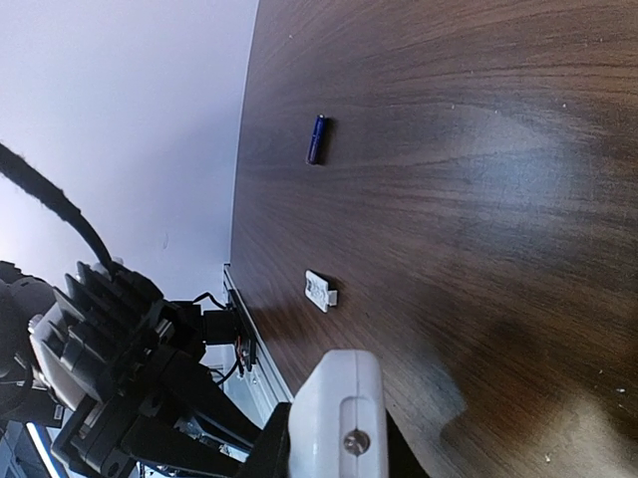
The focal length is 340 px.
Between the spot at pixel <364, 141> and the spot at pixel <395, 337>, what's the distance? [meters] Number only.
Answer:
0.128
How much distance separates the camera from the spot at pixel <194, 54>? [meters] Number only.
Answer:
0.613
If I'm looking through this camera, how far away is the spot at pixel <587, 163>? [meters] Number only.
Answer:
0.089
